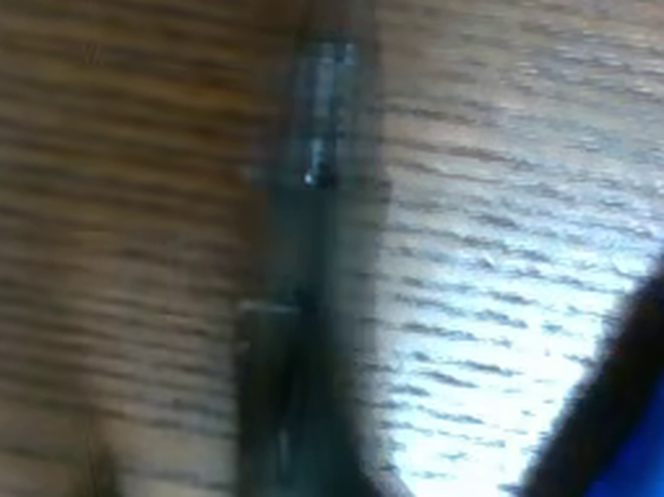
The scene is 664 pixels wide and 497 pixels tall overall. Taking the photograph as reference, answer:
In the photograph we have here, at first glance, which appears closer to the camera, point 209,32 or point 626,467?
point 209,32

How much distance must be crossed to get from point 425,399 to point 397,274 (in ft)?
0.053

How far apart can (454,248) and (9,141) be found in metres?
0.045

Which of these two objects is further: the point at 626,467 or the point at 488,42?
the point at 626,467

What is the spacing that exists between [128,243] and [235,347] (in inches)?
0.64

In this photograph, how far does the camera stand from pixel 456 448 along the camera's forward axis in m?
0.098

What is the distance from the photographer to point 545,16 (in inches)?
3.00

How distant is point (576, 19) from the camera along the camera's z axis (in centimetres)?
7.7

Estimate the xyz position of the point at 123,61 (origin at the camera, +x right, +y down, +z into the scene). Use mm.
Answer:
(-19, -17, 74)

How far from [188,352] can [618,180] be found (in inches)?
1.83

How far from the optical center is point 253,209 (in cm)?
8.2

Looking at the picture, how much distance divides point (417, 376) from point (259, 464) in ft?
0.068

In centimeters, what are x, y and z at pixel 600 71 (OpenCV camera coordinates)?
(2.4, -1.6, 7.9)

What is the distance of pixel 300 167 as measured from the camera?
0.080 m

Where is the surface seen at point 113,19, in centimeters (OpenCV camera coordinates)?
(-1.9, -2.0, 7.2)

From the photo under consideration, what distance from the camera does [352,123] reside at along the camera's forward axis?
0.259 ft

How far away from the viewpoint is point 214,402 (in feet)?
0.304

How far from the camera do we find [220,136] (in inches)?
3.09

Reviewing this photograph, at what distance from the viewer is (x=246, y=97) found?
7.7 centimetres
